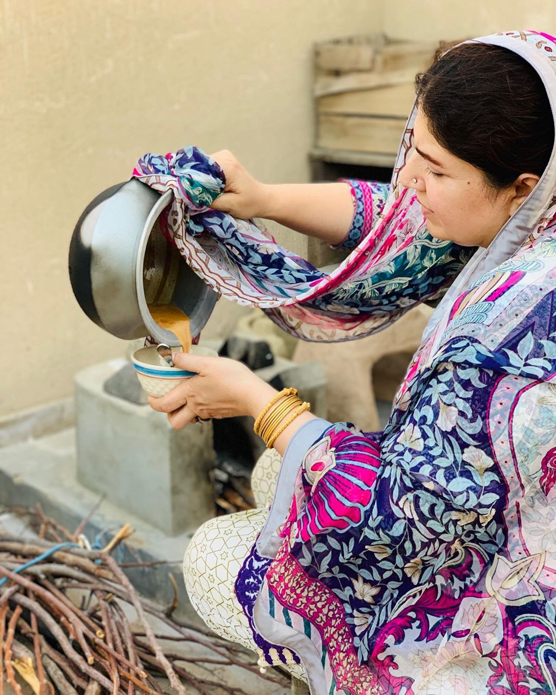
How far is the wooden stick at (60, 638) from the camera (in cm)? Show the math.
Edges: (18, 593), (111, 690)
Real size ~ 34.1 cm
Size in pixels = sqrt((111 - 18)**2 + (690 - 593)**2) = 134 px
Focal length ~ 860 px
Distance from the camera = focal length * real size / size in pixels = 860 * 34.1 / 134 = 218.9 cm
